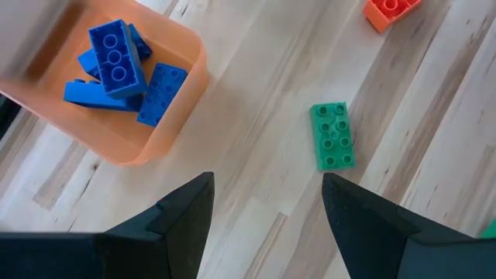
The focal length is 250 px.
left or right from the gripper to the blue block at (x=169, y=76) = left
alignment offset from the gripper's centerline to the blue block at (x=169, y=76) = left: 0.091 metres, up: 0.032 metres
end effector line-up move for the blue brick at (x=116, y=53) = left: 0.130 metres, up: 0.054 metres
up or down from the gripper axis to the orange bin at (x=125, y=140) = down
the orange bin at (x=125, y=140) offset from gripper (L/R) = left: 0.144 metres
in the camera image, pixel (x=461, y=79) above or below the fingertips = above
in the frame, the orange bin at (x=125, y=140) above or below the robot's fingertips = above
